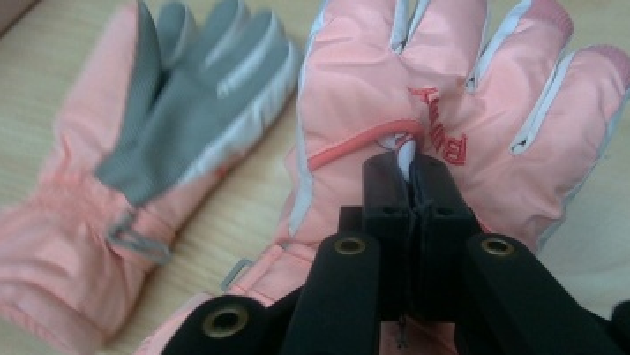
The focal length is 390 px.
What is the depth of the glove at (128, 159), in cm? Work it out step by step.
True size ~ 8.6 cm
Endpoints: (58, 116), (198, 202)
Apparent size = sqrt((198 - 58)**2 + (202 - 116)**2) = 164 px
Depth = focal length * true size / apparent size = 390 * 8.6 / 164 = 20.5 cm
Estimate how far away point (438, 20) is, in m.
0.141
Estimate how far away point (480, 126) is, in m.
0.136
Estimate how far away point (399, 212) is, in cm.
8.0
